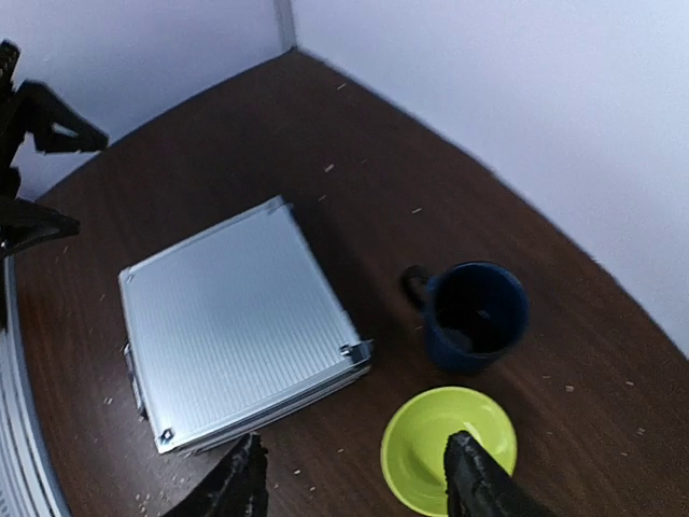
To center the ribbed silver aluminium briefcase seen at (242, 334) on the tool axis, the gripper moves 9.8 centimetres left and 10.3 centimetres down.
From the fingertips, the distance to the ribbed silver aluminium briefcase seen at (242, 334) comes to 24.2 centimetres.
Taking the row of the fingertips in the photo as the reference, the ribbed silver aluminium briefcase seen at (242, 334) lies above it.
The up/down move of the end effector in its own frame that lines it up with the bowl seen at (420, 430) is 18.0 centimetres down.
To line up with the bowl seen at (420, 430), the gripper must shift right.
